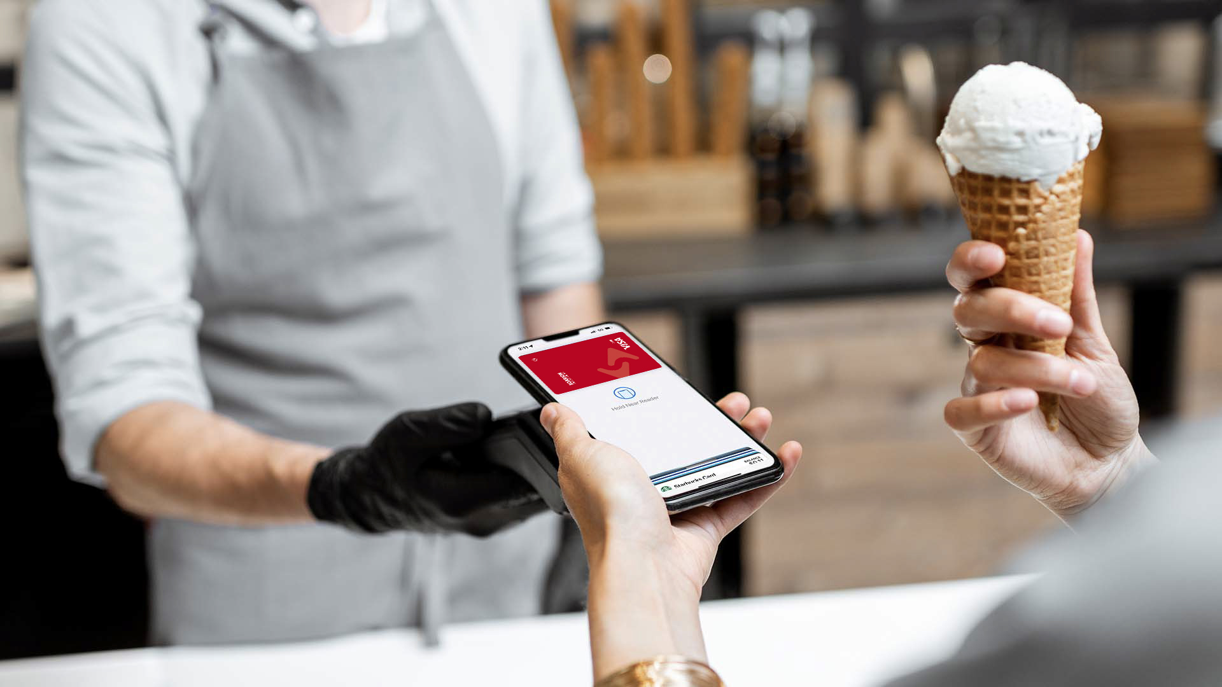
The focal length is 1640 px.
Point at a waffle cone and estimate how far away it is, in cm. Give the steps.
Pixel: (1029, 242)
Edge pixels: (1012, 179), (1056, 428)
Apparent size = √((1056 - 1012)² + (428 - 179)²) = 253 px
Actual size ≈ 11.7 cm
Depth = focal length × actual size / apparent size = 1640 × 11.7 / 253 = 75.8 cm
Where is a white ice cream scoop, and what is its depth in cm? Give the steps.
Pixel: (1017, 124)
Edge pixels: (945, 124), (1102, 127)
Apparent size = √((1102 - 945)² + (127 - 124)²) = 157 px
Actual size ≈ 7.1 cm
Depth = focal length × actual size / apparent size = 1640 × 7.1 / 157 = 74.2 cm
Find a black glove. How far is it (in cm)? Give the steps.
Pixel: (422, 479)
Edge pixels: (309, 482), (519, 477)
Apparent size = √((519 - 309)² + (482 - 477)²) = 210 px
Actual size ≈ 11.5 cm
Depth = focal length × actual size / apparent size = 1640 × 11.5 / 210 = 89.8 cm
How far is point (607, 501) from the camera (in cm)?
69.1
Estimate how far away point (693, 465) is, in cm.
76.0
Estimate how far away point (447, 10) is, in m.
1.161
